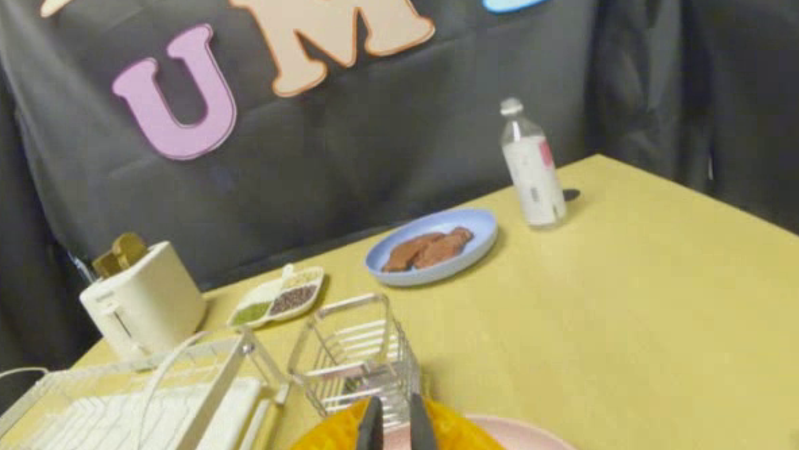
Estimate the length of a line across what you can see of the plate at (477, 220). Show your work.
Real size ≈ 20.8 cm
Opposite edges: (370, 272), (496, 224)
Size in pixels = √((496 - 370)² + (272 - 224)²) = 135 px
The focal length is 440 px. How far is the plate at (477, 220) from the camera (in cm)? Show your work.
Depth = focal length · real size / size in pixels = 440 · 20.8 / 135 = 67.8 cm
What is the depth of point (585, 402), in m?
0.302
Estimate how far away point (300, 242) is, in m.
1.015
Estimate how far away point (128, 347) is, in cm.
59.2
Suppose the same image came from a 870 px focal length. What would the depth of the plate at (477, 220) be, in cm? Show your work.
Depth = focal length · real size / size in pixels = 870 · 20.8 / 135 = 134.0 cm
